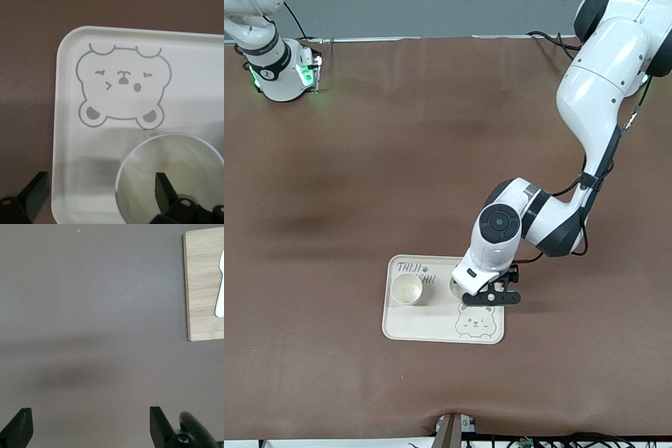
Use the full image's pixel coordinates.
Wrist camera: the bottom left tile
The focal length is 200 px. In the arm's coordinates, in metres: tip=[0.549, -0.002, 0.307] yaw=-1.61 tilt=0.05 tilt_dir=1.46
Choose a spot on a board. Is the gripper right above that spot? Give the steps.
Board: pixel (204, 290)
Spot straight below the gripper: (104, 348)
Error right in the picture ~ 0.222 m
Error up in the picture ~ 0.129 m
Picture right, in the arm's axes = (cos(yaw), sin(yaw)) = (cos(-1.61), sin(-1.61)) = (-0.039, -0.999)
Picture up, in the arm's axes = (-sin(yaw), cos(yaw)) = (0.999, -0.039)
Move = error right * picture right + error up * picture up = 0.222 * (-0.039, -0.999) + 0.129 * (0.999, -0.039) = (0.120, -0.227) m
Target = tip + move = (0.549, -0.002) + (0.120, -0.227) = (0.669, -0.229) m
Length of the move = sqrt(0.120**2 + (-0.227)**2) = 0.257 m
Lined up (within 0.02 m)? 0.257 >= 0.02, so no
